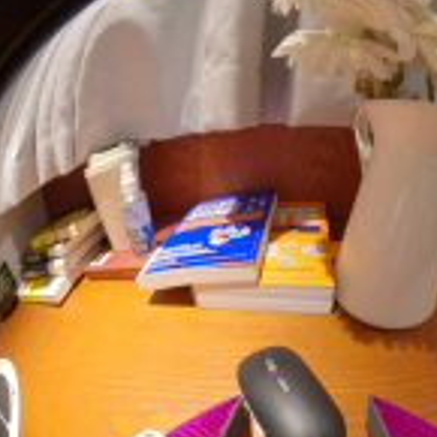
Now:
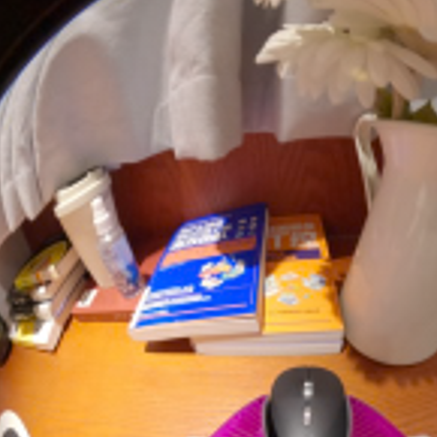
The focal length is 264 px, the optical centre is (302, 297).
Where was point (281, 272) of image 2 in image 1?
[283, 241]
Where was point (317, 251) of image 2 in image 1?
[318, 228]
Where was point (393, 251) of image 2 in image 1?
[378, 209]
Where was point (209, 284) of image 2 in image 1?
[216, 242]
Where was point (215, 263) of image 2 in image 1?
[224, 228]
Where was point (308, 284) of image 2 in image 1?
[306, 251]
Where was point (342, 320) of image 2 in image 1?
[333, 281]
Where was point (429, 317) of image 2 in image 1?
[414, 276]
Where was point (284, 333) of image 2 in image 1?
[279, 285]
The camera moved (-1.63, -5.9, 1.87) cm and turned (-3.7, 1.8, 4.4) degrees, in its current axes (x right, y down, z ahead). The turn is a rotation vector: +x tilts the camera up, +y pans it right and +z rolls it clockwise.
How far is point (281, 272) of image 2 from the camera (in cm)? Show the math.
Match in image 1: (283, 241)
Lens distortion: small
Corrected for the turn = (283, 241) rotated by (3.7, -1.8, -4.4) degrees = (269, 225)
Disparity in y = 225 − 272 = -47 px
Pixels from centre = 225 − 297 = -72 px
Depth = (focal length × move down − pixels from centre × move ahead) / disparity = (264 × (-5.9) − (-72) × 1.87) / (-47) = (-1557.6 − (-134.64)) / (-47) = -1422.96 / (-47) = 30.3 cm
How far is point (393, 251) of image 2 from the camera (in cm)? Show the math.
Match in image 1: (378, 209)
Lens distortion: too large to triangulate
Depth by eye ≈ 19.0 cm
